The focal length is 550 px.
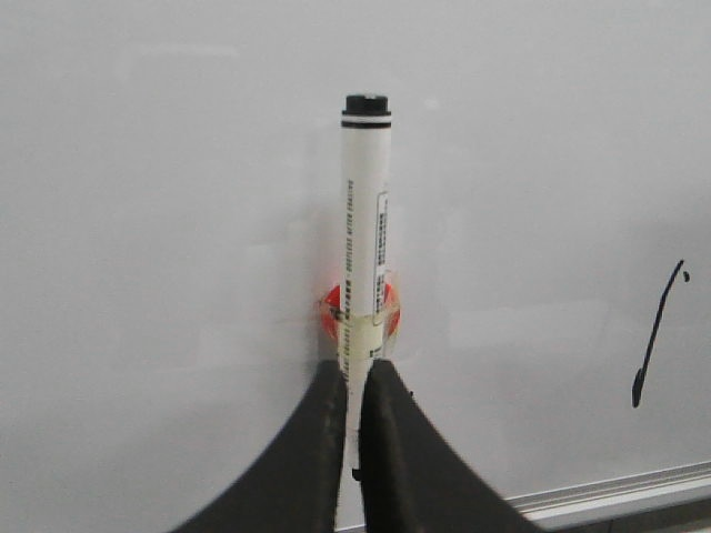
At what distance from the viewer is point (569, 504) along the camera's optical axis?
25.7 centimetres

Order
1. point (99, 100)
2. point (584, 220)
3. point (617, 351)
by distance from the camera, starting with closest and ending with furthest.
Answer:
point (99, 100) < point (584, 220) < point (617, 351)

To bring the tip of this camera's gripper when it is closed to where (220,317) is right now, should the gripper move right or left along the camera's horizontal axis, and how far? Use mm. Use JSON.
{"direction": "left", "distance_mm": 46}

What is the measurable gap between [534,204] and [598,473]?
140mm

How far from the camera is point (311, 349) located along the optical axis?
200mm

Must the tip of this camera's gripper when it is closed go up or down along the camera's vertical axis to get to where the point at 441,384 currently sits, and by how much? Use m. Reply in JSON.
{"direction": "down", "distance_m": 0.024}

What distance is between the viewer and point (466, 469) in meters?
0.077

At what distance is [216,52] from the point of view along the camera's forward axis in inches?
6.38

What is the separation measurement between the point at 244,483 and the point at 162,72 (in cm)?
12.7

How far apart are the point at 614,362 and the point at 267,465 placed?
21.1cm

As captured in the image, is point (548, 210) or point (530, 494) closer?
point (548, 210)

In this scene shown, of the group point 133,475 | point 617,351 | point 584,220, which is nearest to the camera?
point 133,475

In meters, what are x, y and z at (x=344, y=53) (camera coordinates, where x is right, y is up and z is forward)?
(-0.004, 0.060, 0.173)

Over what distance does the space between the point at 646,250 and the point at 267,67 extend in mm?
170

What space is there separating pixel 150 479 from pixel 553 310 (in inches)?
6.57

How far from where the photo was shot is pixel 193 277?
0.180 m

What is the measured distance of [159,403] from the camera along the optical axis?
7.47 inches

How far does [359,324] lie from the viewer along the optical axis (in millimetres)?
177

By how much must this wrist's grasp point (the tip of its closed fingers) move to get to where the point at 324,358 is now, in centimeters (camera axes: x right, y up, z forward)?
(-1.1, -0.9, 8.6)

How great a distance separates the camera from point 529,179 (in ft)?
0.672

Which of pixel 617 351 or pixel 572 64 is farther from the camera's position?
pixel 617 351

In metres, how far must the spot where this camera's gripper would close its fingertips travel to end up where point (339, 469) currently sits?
0.039

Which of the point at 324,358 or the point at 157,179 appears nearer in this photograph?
the point at 157,179

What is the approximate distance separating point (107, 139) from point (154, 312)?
0.186ft

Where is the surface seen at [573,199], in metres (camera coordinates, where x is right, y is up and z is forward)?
(0.084, 0.017, 0.213)

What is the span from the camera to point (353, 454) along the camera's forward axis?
7.85 inches

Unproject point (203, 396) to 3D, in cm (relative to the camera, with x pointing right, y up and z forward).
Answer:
(-5.4, -5.4, 19.4)
